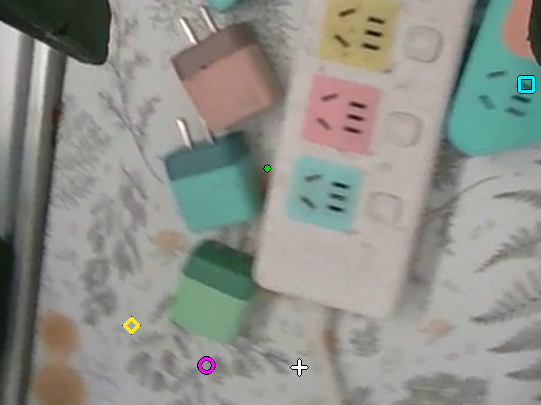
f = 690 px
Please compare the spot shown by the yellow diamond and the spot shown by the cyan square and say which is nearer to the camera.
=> the spot shown by the cyan square
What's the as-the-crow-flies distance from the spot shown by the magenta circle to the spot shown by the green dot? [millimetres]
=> 133 mm
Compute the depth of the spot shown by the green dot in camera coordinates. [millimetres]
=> 383 mm
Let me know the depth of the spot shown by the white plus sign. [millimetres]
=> 416 mm
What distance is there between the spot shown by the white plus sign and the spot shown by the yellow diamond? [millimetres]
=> 107 mm
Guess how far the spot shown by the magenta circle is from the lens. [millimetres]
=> 433 mm
